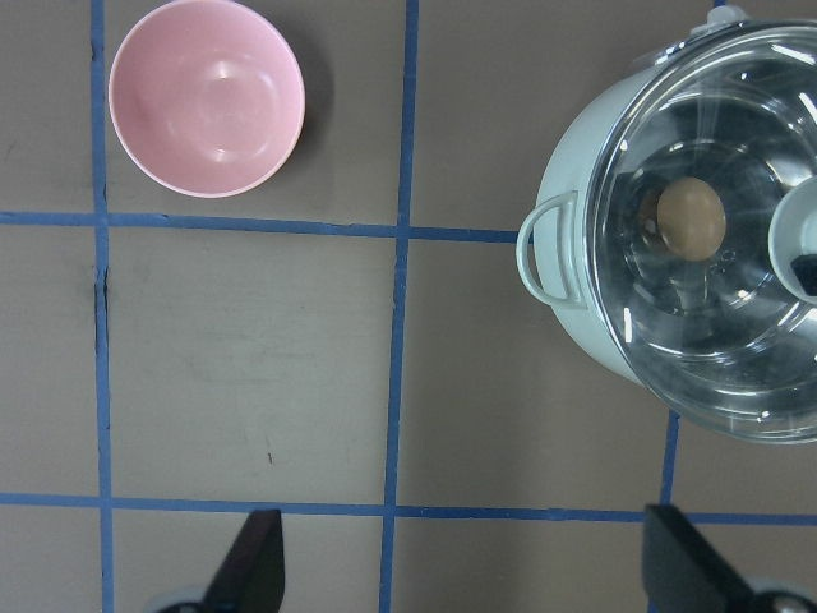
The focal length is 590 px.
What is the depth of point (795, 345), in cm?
40.8
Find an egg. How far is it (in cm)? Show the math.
Location: (691, 207)
Endpoints: (691, 178), (691, 261)
Span in pixels = 261 - 178 = 83 px
Real span ≈ 5.8 cm
Depth = focal length × real span / span in pixels = 590 × 5.8 / 83 = 41.2 cm
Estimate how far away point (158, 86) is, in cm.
43.5
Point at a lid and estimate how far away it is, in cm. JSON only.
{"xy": [698, 165], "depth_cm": 43.7}
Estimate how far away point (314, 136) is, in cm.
46.5
